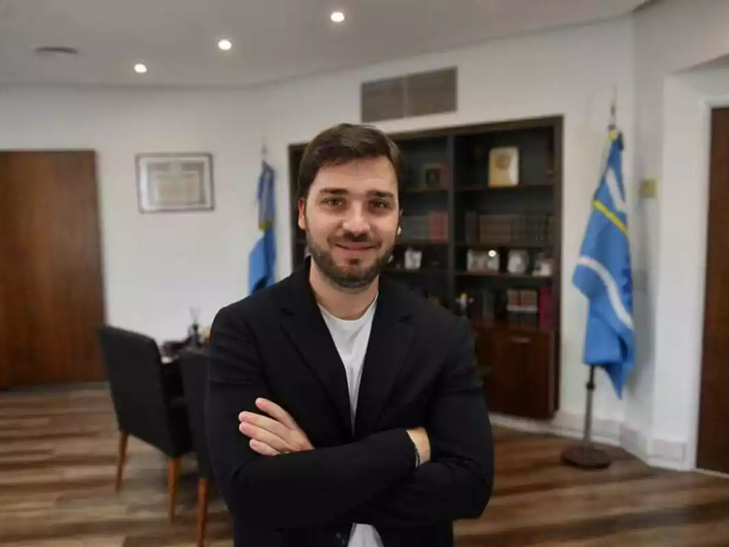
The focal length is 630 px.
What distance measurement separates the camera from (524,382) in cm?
433

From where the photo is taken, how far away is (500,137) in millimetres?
4725

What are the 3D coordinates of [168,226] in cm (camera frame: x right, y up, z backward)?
(-184, 44, -592)

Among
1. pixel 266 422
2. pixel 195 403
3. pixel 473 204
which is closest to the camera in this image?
pixel 266 422

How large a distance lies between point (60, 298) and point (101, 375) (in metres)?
0.80

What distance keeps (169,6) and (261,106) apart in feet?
7.74

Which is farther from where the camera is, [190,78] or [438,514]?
[190,78]

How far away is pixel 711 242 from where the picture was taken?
364 centimetres

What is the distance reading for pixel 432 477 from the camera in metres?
1.25

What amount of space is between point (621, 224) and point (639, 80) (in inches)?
36.2

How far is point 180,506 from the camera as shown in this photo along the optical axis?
3.35 m

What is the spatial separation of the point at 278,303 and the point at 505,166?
3571mm

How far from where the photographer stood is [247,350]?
1.25 meters

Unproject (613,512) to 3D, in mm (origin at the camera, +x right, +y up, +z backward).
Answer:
(1269, -1216, -3240)

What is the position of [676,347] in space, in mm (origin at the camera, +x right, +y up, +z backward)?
(1834, -432, -3744)

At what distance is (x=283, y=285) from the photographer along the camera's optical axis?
133cm

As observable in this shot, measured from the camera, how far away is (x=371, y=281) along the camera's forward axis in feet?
4.17

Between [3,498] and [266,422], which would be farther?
[3,498]

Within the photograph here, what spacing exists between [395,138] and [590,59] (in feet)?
5.13

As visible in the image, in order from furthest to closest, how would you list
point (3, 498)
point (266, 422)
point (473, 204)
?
point (473, 204), point (3, 498), point (266, 422)

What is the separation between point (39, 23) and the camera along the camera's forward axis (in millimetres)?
3776

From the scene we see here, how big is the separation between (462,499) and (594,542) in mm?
2035
